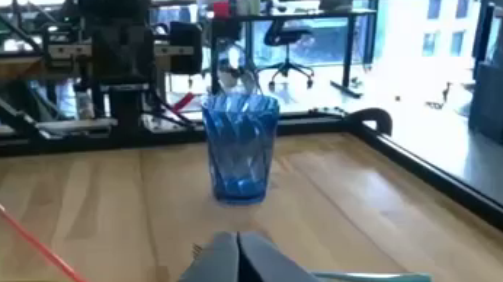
Operator: Which horizontal direction does the blue handle take toward the cup in this image, right or left?
Robot: left
Operator: In image coordinates, must the blue handle move up or down to reach the cup?
Robot: up
Operator: If the gripper travels 50 centimetres the way it's pointing, do its fingertips stop short of the point level with the blue handle? True or false?
Robot: false
Operator: Does pushing the gripper 20 centimetres ahead make its fingertips undershoot the cup? True or false?
Robot: true
